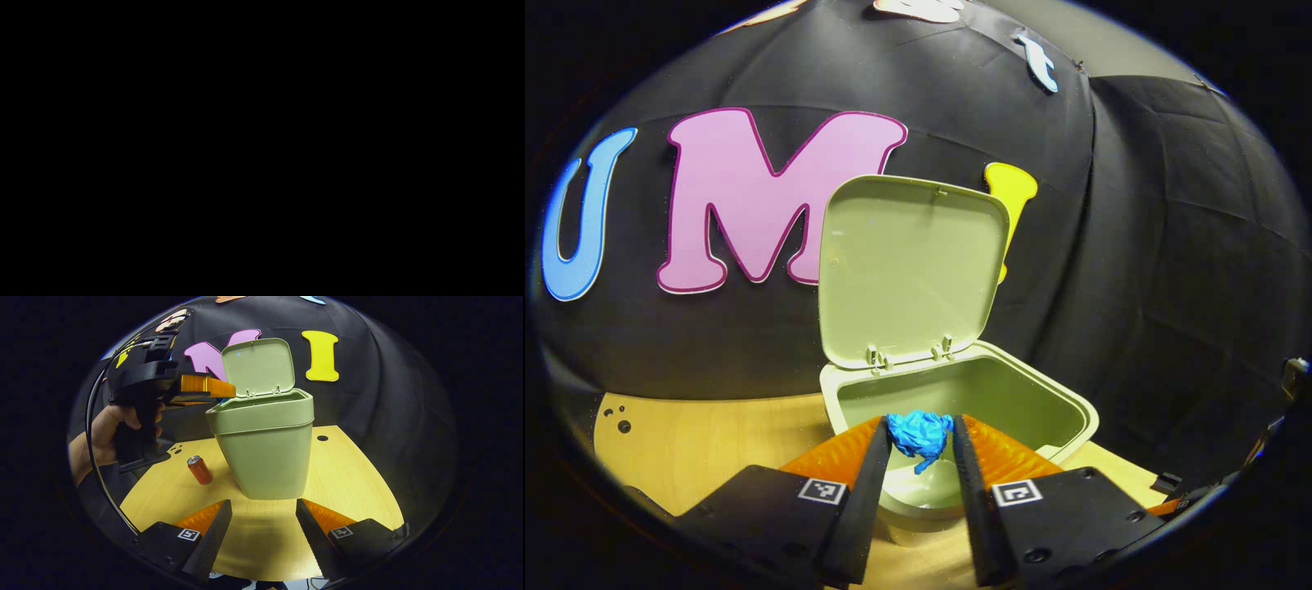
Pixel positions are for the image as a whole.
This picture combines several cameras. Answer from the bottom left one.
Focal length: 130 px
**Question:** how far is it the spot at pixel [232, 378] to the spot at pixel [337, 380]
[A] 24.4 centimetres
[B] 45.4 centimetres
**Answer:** B

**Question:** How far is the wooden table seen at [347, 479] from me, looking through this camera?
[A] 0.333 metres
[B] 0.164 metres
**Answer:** A

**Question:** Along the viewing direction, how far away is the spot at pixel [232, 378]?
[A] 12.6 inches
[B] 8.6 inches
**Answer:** A

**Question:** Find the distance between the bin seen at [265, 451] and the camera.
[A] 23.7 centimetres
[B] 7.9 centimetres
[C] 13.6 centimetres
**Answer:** A

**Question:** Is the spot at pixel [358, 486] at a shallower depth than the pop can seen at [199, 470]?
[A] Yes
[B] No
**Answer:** A

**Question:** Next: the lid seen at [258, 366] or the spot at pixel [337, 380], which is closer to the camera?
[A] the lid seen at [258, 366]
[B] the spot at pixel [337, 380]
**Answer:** A

